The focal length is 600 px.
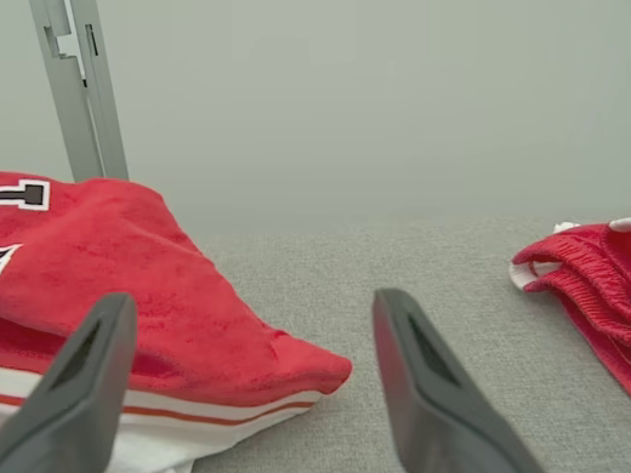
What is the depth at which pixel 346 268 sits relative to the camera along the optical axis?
15.92 inches

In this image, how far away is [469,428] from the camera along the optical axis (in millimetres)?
80

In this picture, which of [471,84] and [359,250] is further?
[471,84]

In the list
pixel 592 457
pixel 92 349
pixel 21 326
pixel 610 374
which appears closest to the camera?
pixel 92 349

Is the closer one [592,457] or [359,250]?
[592,457]

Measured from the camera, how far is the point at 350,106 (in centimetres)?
73.3

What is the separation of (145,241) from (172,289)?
22 mm

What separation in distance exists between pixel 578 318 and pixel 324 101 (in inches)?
18.07

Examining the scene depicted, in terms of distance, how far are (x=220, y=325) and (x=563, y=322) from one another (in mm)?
206

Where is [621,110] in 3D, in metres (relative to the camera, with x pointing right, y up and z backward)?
(0.357, 0.146, -0.759)

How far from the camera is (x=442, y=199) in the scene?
79.2 cm

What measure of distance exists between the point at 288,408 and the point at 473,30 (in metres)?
0.577

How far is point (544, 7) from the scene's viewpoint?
703mm

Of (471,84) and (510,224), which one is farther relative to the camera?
(471,84)

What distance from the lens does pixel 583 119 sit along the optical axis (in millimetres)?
760

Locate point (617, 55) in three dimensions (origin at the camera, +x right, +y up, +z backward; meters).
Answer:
(0.337, 0.204, -0.730)

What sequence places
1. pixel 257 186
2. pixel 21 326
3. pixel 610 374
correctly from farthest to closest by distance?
pixel 257 186 → pixel 610 374 → pixel 21 326

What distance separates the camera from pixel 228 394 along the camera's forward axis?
22.3 cm

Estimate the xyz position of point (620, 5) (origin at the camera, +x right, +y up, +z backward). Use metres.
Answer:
(0.330, 0.252, -0.707)

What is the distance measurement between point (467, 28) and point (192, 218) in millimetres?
398

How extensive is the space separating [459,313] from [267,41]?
1.500 ft

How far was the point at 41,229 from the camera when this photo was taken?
215 millimetres

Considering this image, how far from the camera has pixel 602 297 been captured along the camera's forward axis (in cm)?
32.5
